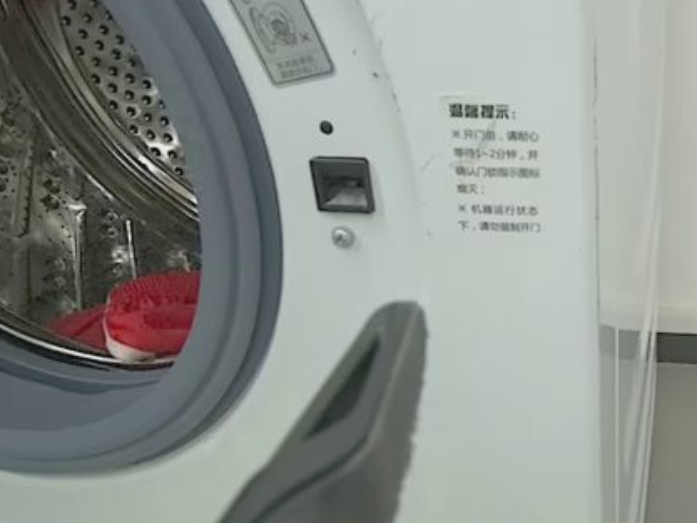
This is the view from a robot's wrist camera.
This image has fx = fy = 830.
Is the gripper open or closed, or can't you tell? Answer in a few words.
Can't tell for sure
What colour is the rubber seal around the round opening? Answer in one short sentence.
The rubber seal is grey.
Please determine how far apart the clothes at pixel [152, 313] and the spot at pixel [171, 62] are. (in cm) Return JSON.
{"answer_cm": 25.4}
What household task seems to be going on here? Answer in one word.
Laundry
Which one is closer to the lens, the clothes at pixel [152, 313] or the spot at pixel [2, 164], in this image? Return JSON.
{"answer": "clothes at pixel [152, 313]"}
